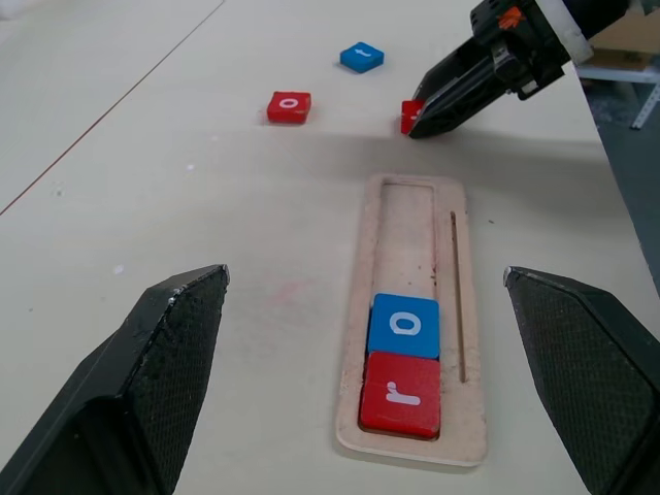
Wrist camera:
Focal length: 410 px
* **the wooden tray z distance from camera (cm):** 22.7
* **the wooden tray measured width (cm):** 6.1
